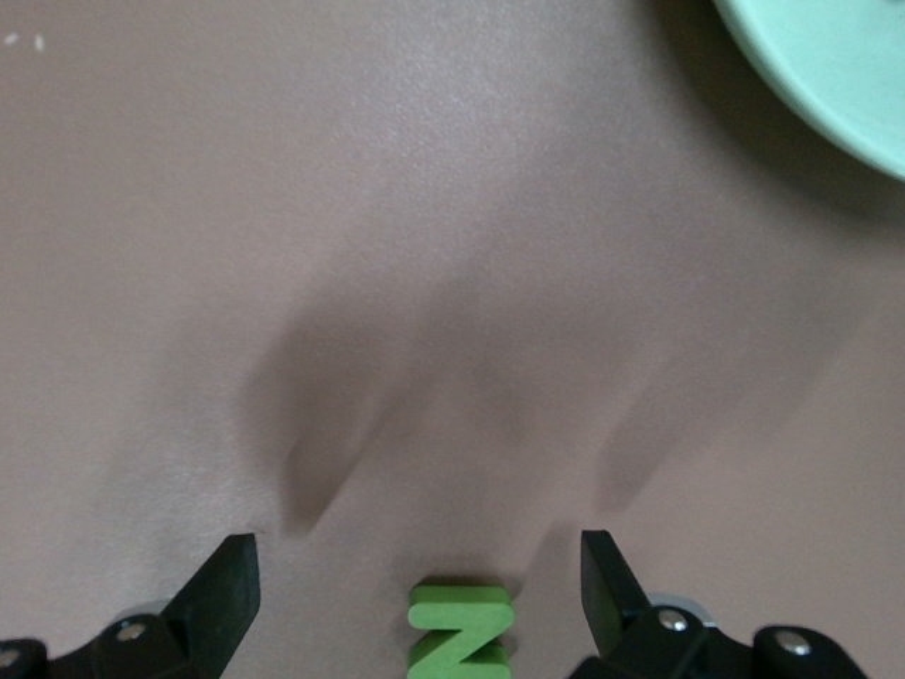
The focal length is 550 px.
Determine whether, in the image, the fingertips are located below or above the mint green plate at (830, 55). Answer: below
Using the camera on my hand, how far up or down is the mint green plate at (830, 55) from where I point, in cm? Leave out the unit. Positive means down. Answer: -13.6
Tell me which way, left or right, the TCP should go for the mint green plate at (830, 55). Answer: right
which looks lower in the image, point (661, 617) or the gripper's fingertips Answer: point (661, 617)
